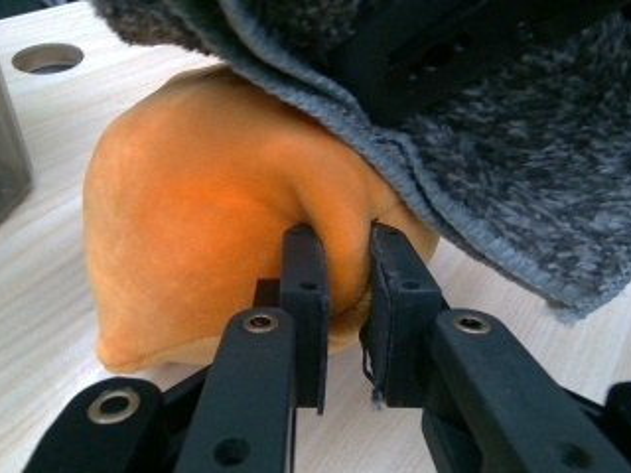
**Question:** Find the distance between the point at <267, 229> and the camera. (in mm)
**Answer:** About 99 mm

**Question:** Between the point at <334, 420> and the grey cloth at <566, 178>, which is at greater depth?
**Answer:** The point at <334, 420>

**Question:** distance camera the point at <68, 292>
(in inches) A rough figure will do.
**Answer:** About 7 in

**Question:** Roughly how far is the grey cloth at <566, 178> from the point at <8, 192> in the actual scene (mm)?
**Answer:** About 243 mm

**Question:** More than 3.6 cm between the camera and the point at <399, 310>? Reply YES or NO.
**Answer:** YES

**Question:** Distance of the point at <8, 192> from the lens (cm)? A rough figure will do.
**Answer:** About 21 cm

